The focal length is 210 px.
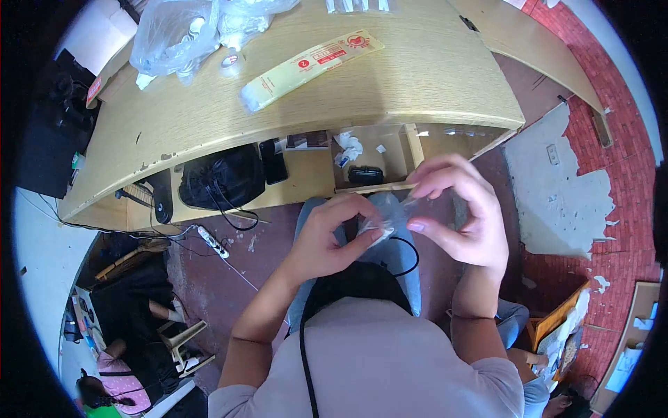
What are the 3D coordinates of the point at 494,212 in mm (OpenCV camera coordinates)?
(139, -2, 160)

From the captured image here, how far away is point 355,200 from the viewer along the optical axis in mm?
243

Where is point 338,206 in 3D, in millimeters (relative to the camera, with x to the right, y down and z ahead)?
(-5, -9, 243)

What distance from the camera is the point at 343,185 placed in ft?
2.344

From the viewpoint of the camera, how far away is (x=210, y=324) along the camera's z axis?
1.124 m

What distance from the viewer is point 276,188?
27.84 inches

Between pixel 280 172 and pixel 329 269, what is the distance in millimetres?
552

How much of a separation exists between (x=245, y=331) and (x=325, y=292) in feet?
0.574

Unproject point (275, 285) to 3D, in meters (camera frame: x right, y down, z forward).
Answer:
(-0.092, 0.096, 0.267)

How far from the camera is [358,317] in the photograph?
1.057 ft

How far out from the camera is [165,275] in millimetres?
1168

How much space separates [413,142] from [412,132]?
45mm

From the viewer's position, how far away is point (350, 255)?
0.242 metres

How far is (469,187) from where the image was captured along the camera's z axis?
155 millimetres

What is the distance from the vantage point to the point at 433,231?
0.182 m

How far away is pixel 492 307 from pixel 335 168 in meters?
0.608
